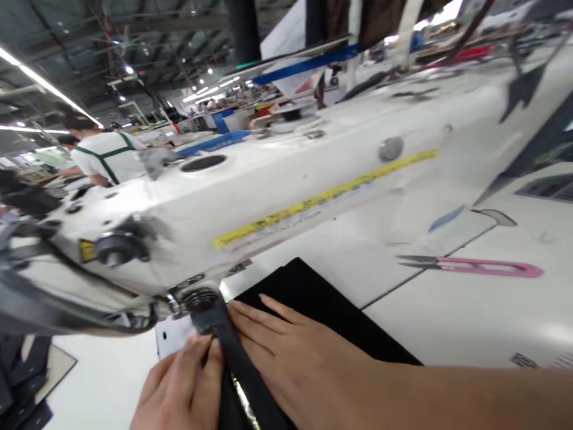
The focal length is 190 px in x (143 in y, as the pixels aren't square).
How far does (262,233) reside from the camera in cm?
11.7

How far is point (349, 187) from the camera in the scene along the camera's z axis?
0.455ft

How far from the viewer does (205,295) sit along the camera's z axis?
0.397 ft

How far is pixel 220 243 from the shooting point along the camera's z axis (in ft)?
0.332

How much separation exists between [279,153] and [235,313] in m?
0.223

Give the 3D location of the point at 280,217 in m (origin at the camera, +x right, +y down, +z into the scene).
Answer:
(-0.004, 0.002, 0.118)

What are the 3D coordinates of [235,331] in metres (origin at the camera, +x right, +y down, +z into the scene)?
(-0.052, 0.158, 0.183)

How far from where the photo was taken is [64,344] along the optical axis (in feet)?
0.601

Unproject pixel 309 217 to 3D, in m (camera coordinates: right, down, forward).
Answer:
(0.014, 0.002, 0.135)

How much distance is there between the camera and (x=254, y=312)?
8.04 inches

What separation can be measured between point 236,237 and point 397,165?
126 mm

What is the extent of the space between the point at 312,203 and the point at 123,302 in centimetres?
13.9

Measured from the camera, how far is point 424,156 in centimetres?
16.5

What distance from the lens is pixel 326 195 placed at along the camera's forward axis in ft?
0.427

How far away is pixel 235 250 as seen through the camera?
113 millimetres
